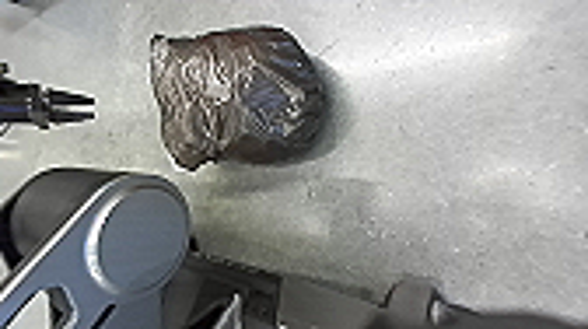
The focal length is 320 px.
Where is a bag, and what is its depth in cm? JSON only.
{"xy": [239, 99], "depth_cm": 52.6}
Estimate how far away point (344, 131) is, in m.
0.61
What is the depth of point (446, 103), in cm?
53.0
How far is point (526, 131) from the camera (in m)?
0.47
